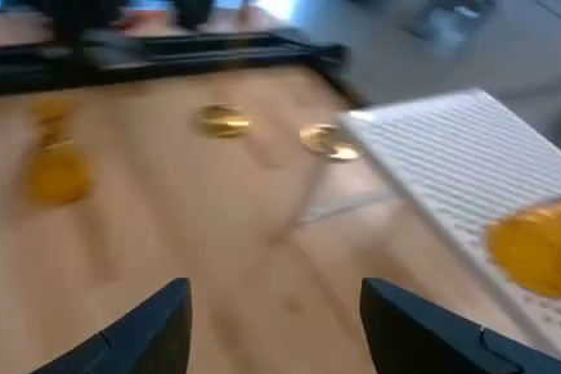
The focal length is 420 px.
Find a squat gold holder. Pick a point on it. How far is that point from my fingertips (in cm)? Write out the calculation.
Where the fingertips would meet: at (287, 302), depth ~ 10.9 cm
Squat gold holder: at (224, 121), depth ~ 52.7 cm
Forward = object depth - fingertip depth = 52.7 - 10.9 = 41.8 cm
Right of the fingertips ~ -3.8 cm
Down from the fingertips ~ -15.7 cm
Straight-line distance = sqrt(forward**2 + right**2 + down**2) = sqrt(41.8**2 + (-3.8)**2 + (-15.7)**2) = 44.8 cm
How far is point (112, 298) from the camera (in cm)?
35.7
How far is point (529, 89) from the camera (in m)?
2.830
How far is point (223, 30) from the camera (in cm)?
66.6
